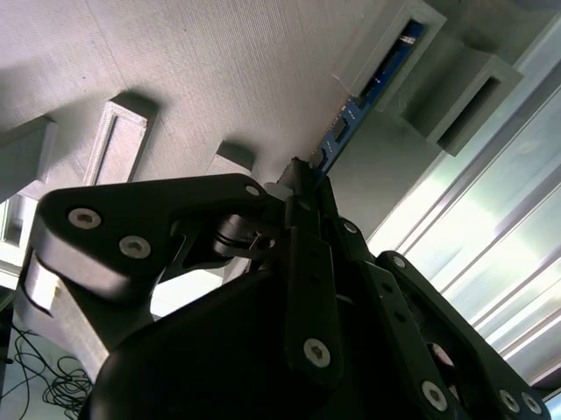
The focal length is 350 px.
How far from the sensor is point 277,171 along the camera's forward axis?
164 millimetres

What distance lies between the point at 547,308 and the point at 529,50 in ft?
0.542

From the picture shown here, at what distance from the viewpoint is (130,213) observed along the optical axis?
0.273 ft

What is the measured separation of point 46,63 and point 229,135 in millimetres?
79

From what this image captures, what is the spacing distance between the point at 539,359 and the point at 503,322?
5.4 cm

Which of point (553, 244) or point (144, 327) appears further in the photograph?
point (553, 244)

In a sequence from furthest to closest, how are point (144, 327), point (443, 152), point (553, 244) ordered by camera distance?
point (553, 244) > point (443, 152) > point (144, 327)

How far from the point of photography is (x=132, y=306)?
0.241 feet

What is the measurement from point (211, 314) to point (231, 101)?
0.333 feet

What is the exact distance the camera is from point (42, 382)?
1.440 meters

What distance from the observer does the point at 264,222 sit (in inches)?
4.37

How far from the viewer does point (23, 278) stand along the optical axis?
0.257ft

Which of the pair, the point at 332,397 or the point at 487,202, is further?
the point at 487,202

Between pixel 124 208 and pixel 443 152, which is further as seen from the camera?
pixel 443 152

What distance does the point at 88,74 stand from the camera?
14.2 centimetres

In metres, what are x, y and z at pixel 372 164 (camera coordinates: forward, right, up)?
(0.163, 0.043, 0.020)

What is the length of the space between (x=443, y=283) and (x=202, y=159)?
159 mm

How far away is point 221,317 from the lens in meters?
0.072

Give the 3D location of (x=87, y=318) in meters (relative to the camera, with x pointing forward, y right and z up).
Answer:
(0.067, -0.037, -0.022)

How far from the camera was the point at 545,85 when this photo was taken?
5.86 inches

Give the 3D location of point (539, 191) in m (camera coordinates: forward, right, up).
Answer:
(0.175, 0.133, 0.008)

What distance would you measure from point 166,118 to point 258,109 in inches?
1.60

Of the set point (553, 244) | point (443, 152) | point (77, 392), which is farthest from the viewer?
point (77, 392)
